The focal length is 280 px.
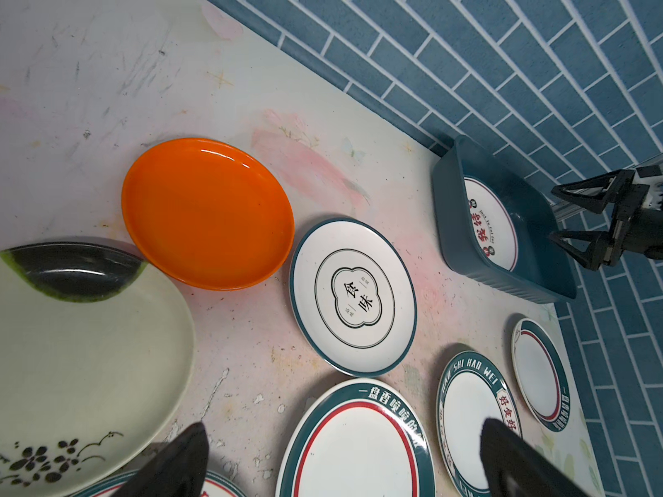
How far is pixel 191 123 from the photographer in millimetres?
321

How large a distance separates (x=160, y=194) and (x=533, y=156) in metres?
0.70

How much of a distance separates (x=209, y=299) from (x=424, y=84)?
475 mm

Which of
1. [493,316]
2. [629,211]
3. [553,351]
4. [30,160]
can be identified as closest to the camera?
[30,160]

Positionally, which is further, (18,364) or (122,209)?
(122,209)

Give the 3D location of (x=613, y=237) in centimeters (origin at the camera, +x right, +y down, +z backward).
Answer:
(38.6, -1.4, -36.6)

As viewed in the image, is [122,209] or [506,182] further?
[506,182]

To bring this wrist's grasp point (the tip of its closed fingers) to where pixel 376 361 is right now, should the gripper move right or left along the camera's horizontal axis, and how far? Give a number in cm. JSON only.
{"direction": "right", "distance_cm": 5.0}

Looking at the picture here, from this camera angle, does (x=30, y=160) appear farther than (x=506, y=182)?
No

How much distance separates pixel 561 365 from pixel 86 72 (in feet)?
2.67

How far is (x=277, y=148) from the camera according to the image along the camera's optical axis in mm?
371

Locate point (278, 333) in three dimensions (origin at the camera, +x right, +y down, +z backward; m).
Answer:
(-0.053, 0.082, -0.280)

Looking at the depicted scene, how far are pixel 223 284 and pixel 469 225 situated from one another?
0.34 metres

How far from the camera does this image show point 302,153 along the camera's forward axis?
39.0 cm

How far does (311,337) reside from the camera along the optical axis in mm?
279

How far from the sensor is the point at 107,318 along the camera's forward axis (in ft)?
0.71

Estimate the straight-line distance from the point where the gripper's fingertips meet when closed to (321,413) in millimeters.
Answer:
191

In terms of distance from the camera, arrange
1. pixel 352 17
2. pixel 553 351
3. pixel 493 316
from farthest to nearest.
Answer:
pixel 553 351
pixel 493 316
pixel 352 17

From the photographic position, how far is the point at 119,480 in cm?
17.7

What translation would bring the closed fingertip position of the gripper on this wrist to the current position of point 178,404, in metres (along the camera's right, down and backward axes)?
(-0.117, 0.050, -0.115)

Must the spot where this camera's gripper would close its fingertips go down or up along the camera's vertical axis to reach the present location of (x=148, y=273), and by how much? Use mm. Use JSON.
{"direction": "up", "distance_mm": 38}

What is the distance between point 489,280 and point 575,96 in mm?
341

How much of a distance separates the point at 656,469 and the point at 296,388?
724 millimetres

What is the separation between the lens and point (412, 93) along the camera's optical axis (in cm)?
51.2

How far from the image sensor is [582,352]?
613mm

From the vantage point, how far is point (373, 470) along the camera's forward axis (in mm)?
276

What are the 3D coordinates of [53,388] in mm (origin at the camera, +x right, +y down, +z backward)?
(-186, 88, -188)
